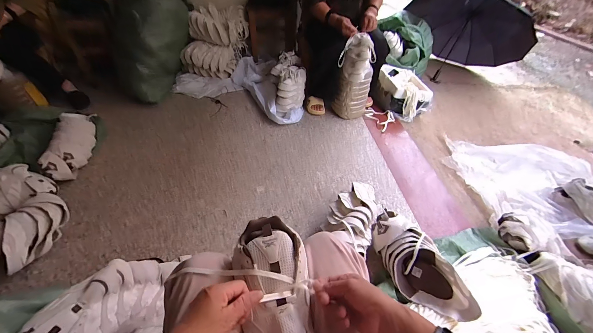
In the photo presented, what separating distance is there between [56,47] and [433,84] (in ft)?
8.656

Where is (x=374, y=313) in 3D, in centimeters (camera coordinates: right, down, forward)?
(10.4, 19.6, 34.2)

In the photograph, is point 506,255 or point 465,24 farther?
point 465,24

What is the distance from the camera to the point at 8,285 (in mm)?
788

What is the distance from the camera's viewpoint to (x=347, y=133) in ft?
4.741

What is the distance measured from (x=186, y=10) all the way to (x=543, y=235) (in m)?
2.077

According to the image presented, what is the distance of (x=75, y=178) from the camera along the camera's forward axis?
108.9cm

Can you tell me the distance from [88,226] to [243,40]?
1.472 m

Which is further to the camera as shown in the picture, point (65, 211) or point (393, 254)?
point (65, 211)

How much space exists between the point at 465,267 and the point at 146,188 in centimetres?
126.9

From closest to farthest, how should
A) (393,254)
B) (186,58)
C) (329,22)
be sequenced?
(393,254) → (329,22) → (186,58)

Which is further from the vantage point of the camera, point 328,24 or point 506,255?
point 328,24

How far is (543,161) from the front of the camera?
1.387 meters

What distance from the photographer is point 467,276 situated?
829mm

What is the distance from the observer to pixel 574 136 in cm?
175.9

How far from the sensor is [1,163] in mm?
1080

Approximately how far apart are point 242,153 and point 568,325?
4.404 feet

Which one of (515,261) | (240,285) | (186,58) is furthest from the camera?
(186,58)

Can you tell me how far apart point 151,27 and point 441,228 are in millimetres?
1730

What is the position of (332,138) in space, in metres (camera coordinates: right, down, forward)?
(0.198, -0.157, 1.405)

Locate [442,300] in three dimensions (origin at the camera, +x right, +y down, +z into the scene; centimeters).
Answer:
(42.1, 38.7, 73.7)

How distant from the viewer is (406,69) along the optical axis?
1767 millimetres

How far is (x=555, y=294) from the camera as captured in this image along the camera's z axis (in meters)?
0.824
